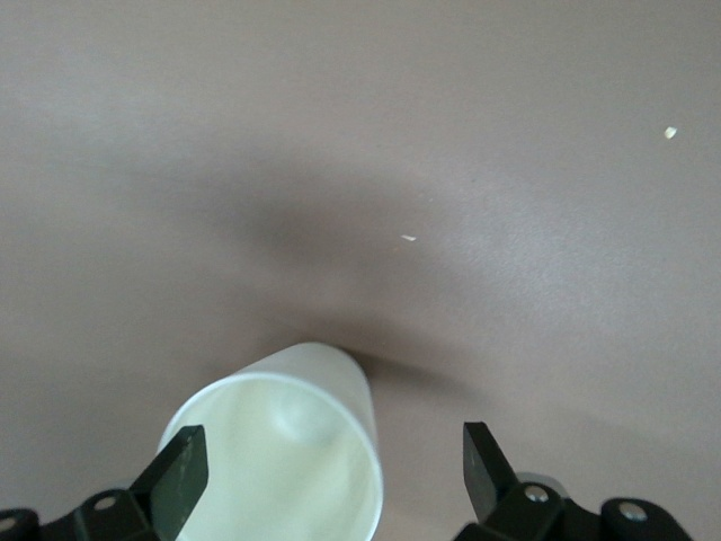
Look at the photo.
the cup at (317, 461) left-right relation to gripper = left
the cup at (317, 461) vertical offset from gripper line, tool frame (millimeters) = down 36
TCP to the cup at (317, 461) along tool axis (millimeters) = 41
